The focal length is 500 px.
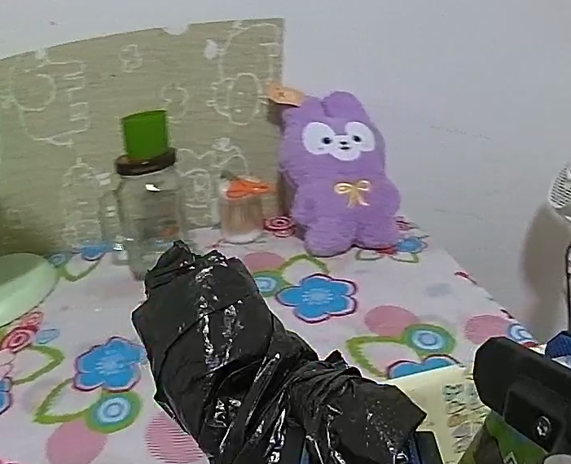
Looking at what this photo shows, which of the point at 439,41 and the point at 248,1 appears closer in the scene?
the point at 248,1

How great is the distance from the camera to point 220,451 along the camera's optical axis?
0.401 feet

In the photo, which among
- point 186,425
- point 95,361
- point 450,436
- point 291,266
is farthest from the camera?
point 291,266

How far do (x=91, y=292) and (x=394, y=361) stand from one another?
1.170 feet

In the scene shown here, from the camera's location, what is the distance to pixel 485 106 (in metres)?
0.729

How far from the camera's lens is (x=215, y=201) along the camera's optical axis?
702mm

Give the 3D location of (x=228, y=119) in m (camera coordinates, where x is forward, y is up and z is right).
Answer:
(0.666, 0.153, -0.079)

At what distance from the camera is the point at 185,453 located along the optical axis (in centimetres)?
32.8

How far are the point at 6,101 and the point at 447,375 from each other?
0.625 m

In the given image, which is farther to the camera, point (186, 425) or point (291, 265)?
point (291, 265)

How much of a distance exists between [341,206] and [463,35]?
0.344 meters

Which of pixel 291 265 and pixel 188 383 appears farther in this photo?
pixel 291 265

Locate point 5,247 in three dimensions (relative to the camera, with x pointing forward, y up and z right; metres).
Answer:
(0.651, -0.007, -0.410)

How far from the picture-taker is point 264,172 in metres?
0.705

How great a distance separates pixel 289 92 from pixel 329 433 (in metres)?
0.593

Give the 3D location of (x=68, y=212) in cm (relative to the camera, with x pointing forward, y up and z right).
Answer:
(65.8, 3.7, -30.5)

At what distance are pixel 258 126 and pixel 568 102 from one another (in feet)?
1.734

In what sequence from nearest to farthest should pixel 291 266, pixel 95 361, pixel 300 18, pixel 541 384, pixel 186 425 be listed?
pixel 541 384 → pixel 186 425 → pixel 95 361 → pixel 291 266 → pixel 300 18

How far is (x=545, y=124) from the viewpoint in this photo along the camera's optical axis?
75.9 centimetres

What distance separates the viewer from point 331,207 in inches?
23.05

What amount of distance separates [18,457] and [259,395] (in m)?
0.315

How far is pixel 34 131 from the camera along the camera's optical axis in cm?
60.8

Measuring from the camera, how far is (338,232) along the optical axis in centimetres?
58.6
